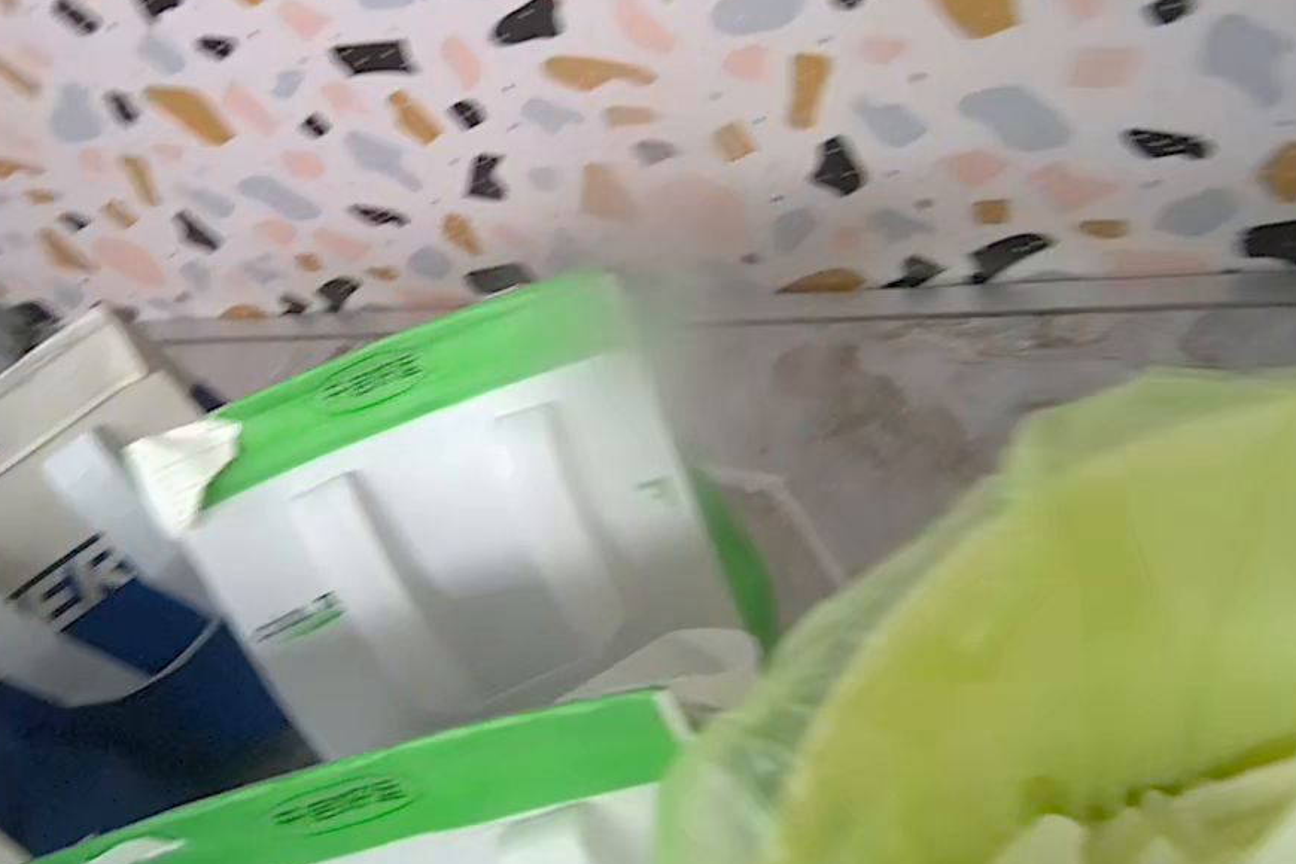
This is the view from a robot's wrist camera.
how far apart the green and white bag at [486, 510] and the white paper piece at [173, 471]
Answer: 0.115 metres
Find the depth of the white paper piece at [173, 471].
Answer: 0.367 metres
